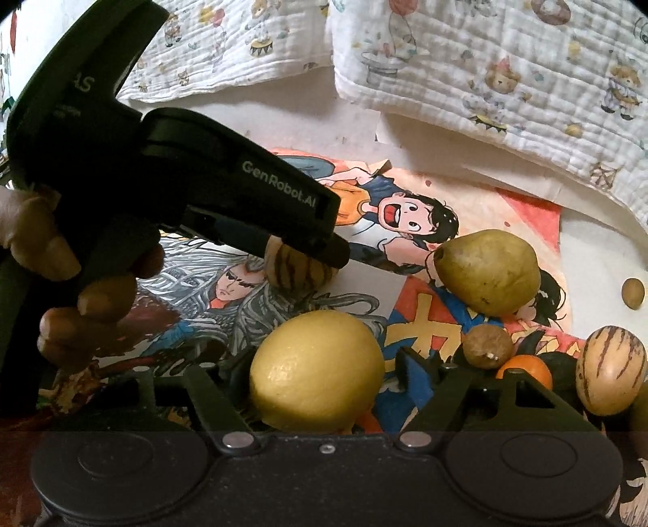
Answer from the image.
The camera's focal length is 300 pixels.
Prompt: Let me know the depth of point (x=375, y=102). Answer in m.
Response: I'd say 0.215 m.

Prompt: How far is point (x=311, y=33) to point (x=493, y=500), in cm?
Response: They're about 35.6 cm apart.

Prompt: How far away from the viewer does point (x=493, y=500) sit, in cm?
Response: About 3.5 cm.

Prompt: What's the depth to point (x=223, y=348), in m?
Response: Close to 0.172 m.

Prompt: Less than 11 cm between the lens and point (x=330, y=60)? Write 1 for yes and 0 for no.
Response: 0

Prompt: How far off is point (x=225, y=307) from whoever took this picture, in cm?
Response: About 19.7 cm.

